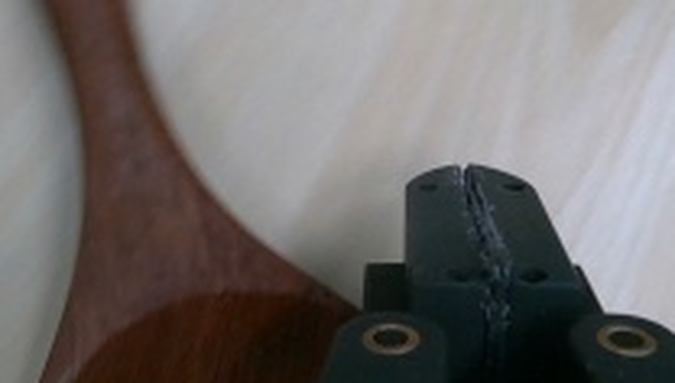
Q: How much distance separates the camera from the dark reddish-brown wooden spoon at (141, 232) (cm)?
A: 9.6
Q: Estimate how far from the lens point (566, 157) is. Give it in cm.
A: 13.0
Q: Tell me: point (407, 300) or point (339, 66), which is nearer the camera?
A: point (407, 300)
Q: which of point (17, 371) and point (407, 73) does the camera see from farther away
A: point (407, 73)
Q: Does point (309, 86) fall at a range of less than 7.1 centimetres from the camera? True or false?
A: false
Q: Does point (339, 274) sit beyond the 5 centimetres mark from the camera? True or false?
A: true
